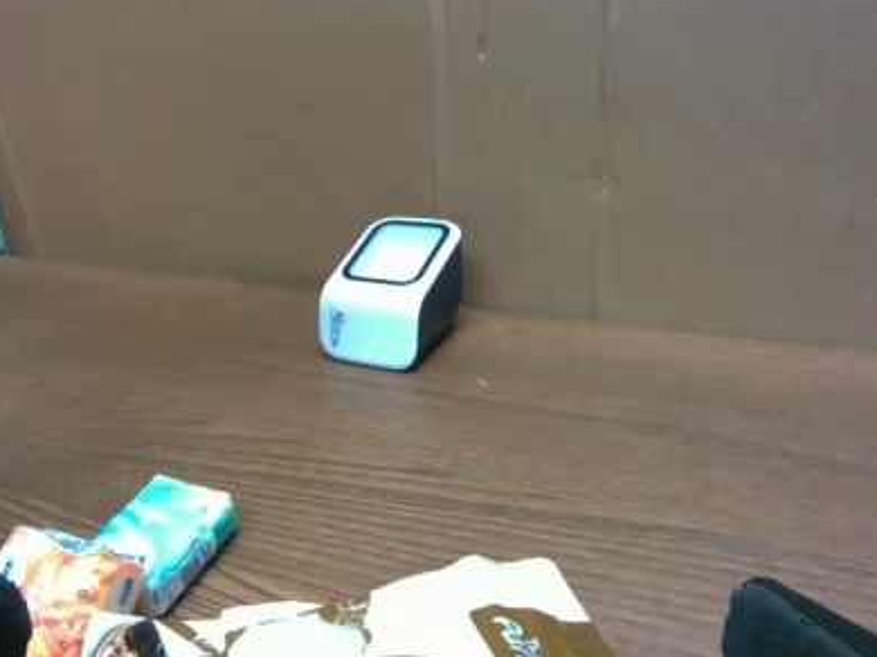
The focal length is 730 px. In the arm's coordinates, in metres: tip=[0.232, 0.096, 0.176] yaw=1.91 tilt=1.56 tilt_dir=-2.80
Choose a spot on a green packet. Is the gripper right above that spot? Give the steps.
Green packet: pixel (174, 525)
Where the gripper would land: below the image
Error right in the image ≈ -0.121 m
Error up in the image ≈ 0.229 m
Image right, in the arm's axes = (cos(yaw), sin(yaw)) = (cos(1.91), sin(1.91)) = (-0.333, 0.943)
Image up, in the arm's axes = (-sin(yaw), cos(yaw)) = (-0.943, -0.333)
Move = error right × image right + error up × image up = -0.121 × (-0.333, 0.943) + 0.229 × (-0.943, -0.333) = (-0.176, -0.190) m
Goal = tip + move = (0.232, 0.096) + (-0.176, -0.190) = (0.056, -0.094) m
Length of the move = √((-0.176)² + (-0.190)²) = 0.259 m
Lined up (within 0.02 m)? 0.259 ≥ 0.02, so no
